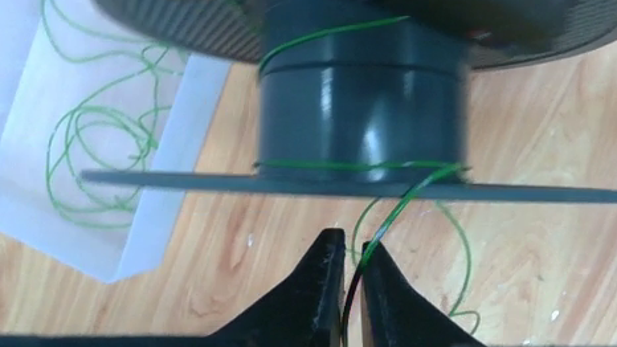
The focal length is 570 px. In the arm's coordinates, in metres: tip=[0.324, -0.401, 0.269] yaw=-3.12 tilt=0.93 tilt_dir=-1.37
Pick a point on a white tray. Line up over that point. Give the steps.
White tray: at (19, 85)
Where the gripper would land: (438, 215)
Error right in the picture ≈ -0.336 m
Error up in the picture ≈ 0.095 m
Picture right, in the arm's axes = (cos(yaw), sin(yaw)) = (cos(-3.12), sin(-3.12)) = (-1.000, -0.022)
Picture up, in the arm's axes = (-sin(yaw), cos(yaw)) = (0.022, -1.000)
Move = error right * picture right + error up * picture up = -0.336 * (-1.000, -0.022) + 0.095 * (0.022, -1.000) = (0.338, -0.088) m
New position = tip + move = (0.324, -0.401) + (0.338, -0.088) = (0.662, -0.489) m
Distance to move = sqrt(0.338^2 + (-0.088)^2) = 0.349 m
Lined up to begin with (within 0.02 m)? 0.349 >= 0.02, so no
